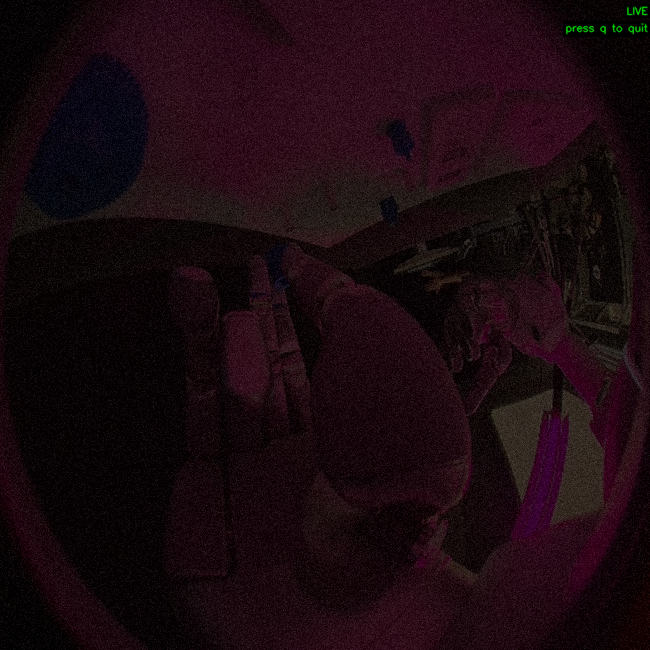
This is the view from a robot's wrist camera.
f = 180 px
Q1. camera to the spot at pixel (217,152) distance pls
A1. around 7 centimetres

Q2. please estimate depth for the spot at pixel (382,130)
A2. around 9 centimetres

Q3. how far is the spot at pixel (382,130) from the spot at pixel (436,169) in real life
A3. around 8 centimetres

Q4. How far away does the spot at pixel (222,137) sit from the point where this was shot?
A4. around 6 centimetres

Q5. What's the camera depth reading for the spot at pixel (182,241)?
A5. around 13 centimetres

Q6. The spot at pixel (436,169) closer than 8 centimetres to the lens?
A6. no

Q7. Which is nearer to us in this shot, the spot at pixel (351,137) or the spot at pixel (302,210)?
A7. the spot at pixel (351,137)

